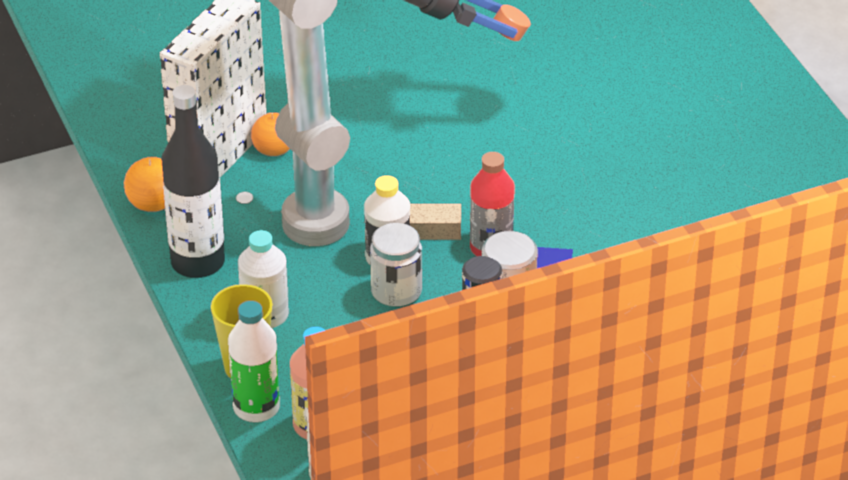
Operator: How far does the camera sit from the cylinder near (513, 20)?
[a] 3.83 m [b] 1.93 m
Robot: [a] 3.83 m
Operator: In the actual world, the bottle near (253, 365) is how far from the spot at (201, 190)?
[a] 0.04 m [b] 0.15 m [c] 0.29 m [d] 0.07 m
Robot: [c] 0.29 m
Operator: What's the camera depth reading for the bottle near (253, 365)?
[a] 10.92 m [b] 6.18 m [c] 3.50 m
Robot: [c] 3.50 m
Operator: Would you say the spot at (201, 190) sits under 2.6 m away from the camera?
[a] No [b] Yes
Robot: [a] No
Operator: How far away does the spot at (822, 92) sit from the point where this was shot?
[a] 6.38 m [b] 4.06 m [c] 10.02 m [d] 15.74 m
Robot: [b] 4.06 m
